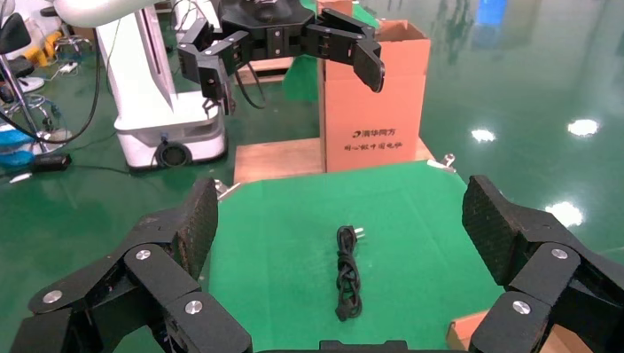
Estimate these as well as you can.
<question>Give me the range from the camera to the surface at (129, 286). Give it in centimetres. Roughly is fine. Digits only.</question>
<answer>10</answer>
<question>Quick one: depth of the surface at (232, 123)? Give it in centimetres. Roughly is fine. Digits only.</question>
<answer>246</answer>
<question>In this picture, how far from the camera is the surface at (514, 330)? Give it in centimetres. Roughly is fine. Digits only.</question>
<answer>8</answer>
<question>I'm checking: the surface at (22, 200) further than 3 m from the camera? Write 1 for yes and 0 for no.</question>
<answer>0</answer>
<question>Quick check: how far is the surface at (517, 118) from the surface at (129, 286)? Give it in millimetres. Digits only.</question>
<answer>2577</answer>
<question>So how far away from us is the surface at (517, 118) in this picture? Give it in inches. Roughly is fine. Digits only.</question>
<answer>91</answer>
